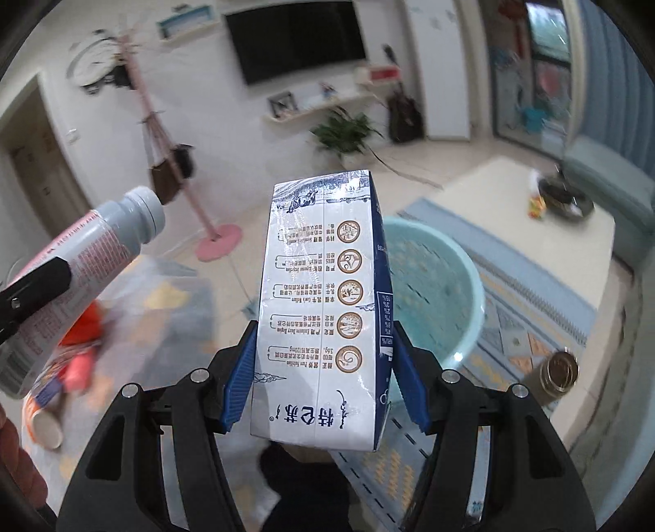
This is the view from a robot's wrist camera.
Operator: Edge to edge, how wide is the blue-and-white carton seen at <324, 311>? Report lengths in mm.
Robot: 52
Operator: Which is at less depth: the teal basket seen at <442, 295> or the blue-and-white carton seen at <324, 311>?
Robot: blue-and-white carton
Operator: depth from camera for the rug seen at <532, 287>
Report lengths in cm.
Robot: 47.4
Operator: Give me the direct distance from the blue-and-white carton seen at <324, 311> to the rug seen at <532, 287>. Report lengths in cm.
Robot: 64.4
